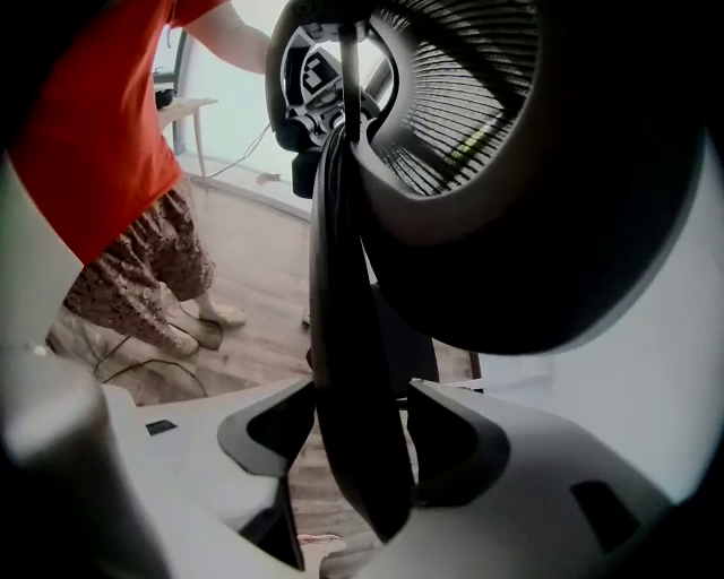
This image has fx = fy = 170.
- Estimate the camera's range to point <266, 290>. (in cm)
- Roughly 94.7cm from the viewpoint.
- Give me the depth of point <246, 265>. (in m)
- Close to 0.949m.
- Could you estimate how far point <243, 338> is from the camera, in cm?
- It's roughly 75.6cm from the lens.
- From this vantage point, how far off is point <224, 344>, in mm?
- It's roughly 693mm from the lens.
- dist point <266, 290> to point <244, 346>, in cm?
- roughly 35.3cm
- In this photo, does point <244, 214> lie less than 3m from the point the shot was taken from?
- yes
